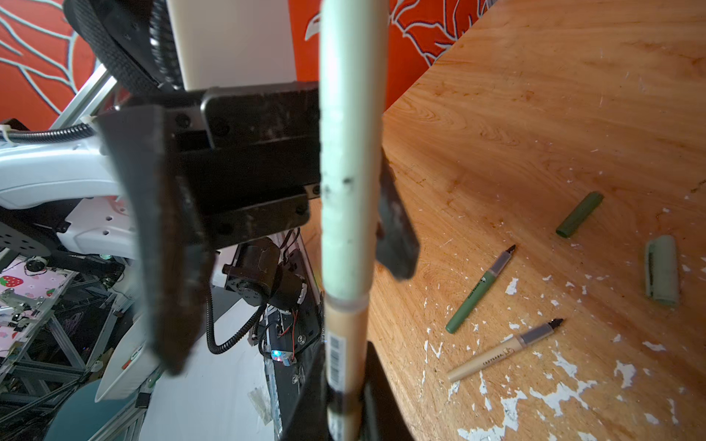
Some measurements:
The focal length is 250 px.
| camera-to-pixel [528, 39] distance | 47.2 centimeters |
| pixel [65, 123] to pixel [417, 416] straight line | 73.2 centimeters |
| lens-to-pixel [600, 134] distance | 31.5 centimeters |
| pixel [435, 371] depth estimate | 28.7 centimeters |
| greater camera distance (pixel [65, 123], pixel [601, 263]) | pixel [65, 123] |
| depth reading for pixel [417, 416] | 27.5 centimeters |
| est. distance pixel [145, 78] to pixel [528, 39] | 61.2 centimeters |
